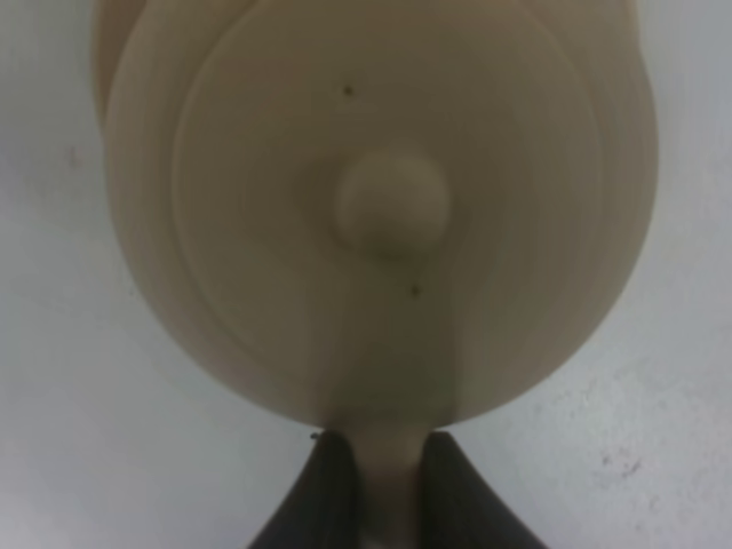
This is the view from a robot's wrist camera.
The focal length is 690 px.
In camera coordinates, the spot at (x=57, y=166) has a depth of 16.4 centimetres.
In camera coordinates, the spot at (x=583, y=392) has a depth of 18.5 centimetres.
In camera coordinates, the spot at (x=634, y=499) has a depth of 20.1 centimetres.
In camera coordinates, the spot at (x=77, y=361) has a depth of 18.6 centimetres.
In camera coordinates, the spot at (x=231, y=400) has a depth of 18.9 centimetres.
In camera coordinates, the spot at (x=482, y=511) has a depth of 9.1 centimetres.
